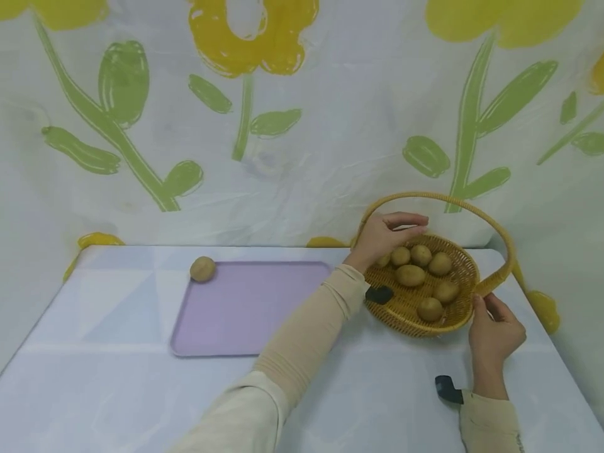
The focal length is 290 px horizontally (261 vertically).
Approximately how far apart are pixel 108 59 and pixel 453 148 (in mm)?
561

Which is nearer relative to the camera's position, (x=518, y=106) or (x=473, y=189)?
(x=518, y=106)

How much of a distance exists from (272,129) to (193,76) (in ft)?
0.457

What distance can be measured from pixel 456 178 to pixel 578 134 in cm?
22.7

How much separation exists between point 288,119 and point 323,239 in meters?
0.323

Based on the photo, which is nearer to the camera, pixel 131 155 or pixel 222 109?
pixel 222 109

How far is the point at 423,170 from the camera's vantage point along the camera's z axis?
55.5 cm

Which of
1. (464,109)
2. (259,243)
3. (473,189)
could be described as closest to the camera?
(464,109)

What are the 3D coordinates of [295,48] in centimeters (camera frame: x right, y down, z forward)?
(-0.8, -27.4, 41.1)

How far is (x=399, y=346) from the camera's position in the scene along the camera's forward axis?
0.537m

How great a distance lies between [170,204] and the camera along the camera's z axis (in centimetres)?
62.8

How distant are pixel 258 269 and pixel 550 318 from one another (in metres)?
0.630

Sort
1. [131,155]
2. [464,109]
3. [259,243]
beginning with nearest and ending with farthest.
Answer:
[464,109] → [131,155] → [259,243]

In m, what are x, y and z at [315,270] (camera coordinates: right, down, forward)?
(0.033, 0.116, 0.703)

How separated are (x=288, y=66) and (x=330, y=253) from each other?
45.8cm

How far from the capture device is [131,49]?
1.386 feet

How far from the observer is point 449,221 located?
2.159ft

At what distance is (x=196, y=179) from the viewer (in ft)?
1.923

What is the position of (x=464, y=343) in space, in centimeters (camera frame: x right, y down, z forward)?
(30.3, 24.3, 53.1)

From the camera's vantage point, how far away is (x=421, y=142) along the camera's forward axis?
1.684 feet

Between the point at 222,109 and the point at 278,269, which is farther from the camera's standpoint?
the point at 278,269

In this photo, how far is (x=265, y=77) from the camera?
447 millimetres

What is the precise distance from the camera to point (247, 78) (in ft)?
1.473
